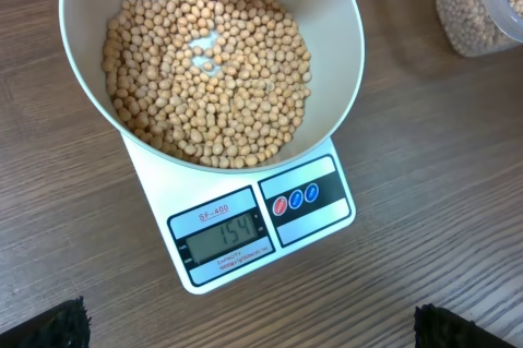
**How far ahead of the fingertips, in the direction they point, is the grey display?
A) 6.0 inches
B) 12.5 inches**
A) 6.0 inches

**Please report the left/right offset of the grey display from the gripper.
A) 1.1 inches right
B) 1.1 inches left**
B) 1.1 inches left

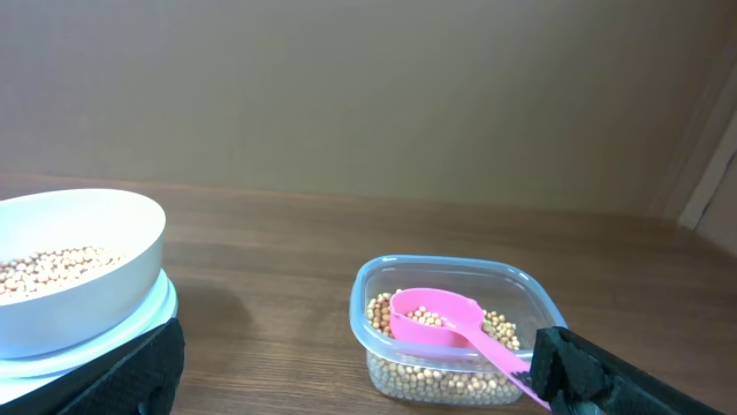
**How far ahead of the fingertips, in the direction they point, is the pink plastic scoop?
A) 8.6 inches
B) 4.9 inches**
B) 4.9 inches

**Please report the left/right offset of the white scale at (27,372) from the gripper.
A) 8.4 inches right
B) 8.4 inches left**
B) 8.4 inches left

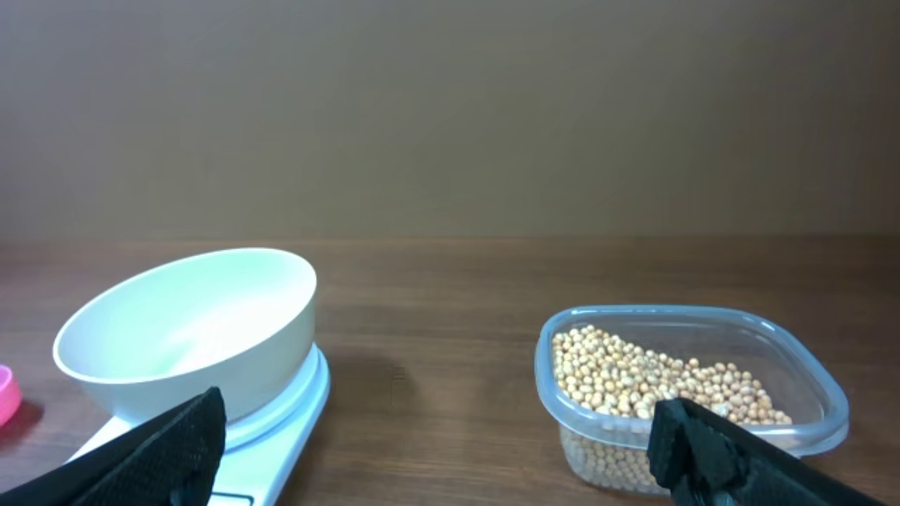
**How far ahead of the fingertips, in the direction they point, is the white scale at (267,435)?
A) 2.8 inches
B) 6.1 inches**
B) 6.1 inches

**Please report the left/right offset of the white scale from the gripper.
A) 4.8 inches left
B) 4.8 inches right**
A) 4.8 inches left

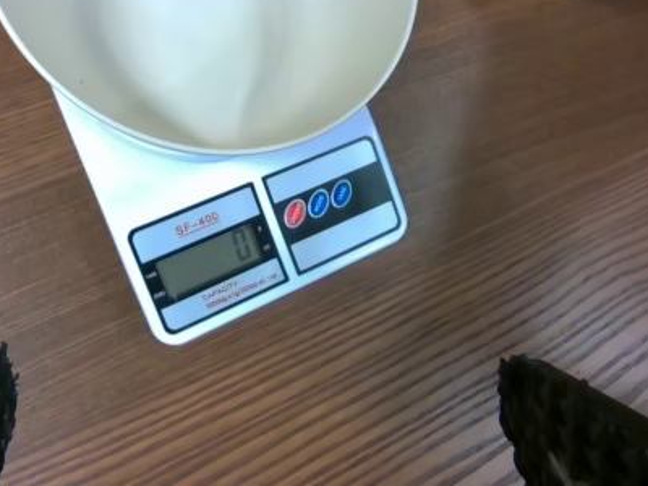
**How far ahead of the fingertips, in the direction they point, is the white scale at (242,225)?
A) 6.5 inches
B) 3.4 inches**
A) 6.5 inches

**Please report the left/right offset of the white scale from the gripper.**
0.6 inches left

